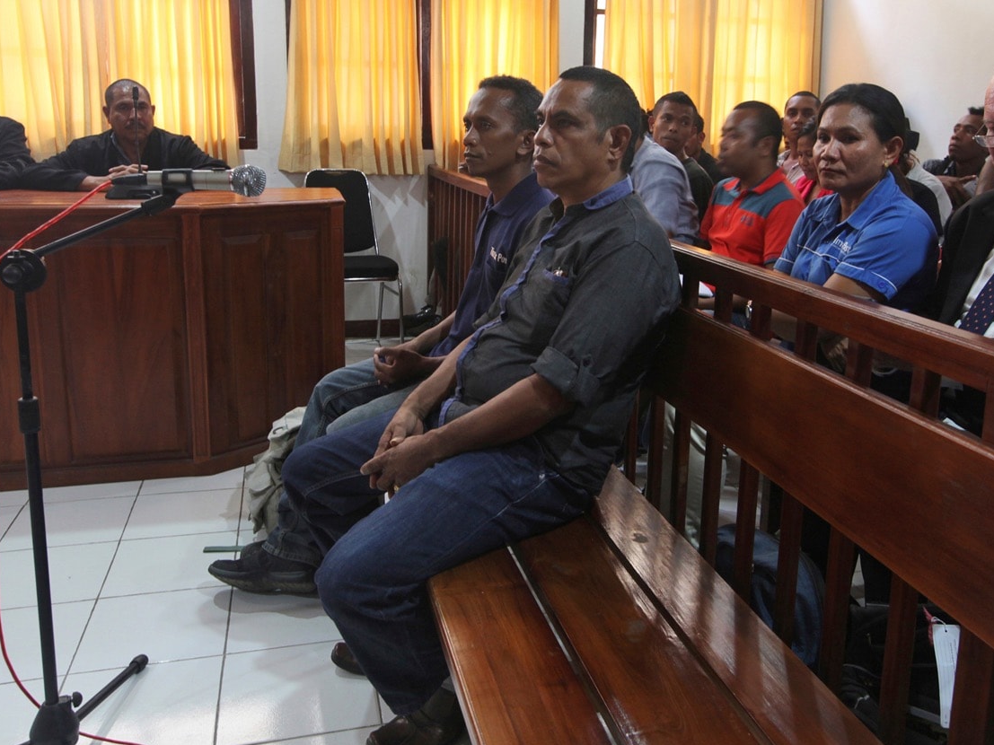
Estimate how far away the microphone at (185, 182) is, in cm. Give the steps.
Edge pixels: (111, 183), (266, 179)
Physical size across the line of sight ≈ 25.7 cm
Size in pixels = √((266 - 111)² + (183 - 179)²) = 155 px
Focal length ≈ 940 px
Distance from the camera = focal length · physical size / size in pixels = 940 · 25.7 / 155 = 155.9 cm
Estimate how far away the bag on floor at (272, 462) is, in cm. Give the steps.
Edge pixels: (295, 407), (260, 539)
Physical size across the line of sight ≈ 38.6 cm
Size in pixels = √((295 - 260)² + (539 - 407)²) = 137 px
Distance from the camera = focal length · physical size / size in pixels = 940 · 38.6 / 137 = 264.8 cm
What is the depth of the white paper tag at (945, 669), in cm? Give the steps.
Edge pixels: (946, 623), (946, 729)
Physical size across the line of sight ≈ 15.8 cm
Size in pixels = 729 - 623 = 106 px
Distance from the camera = focal length · physical size / size in pixels = 940 · 15.8 / 106 = 140.1 cm
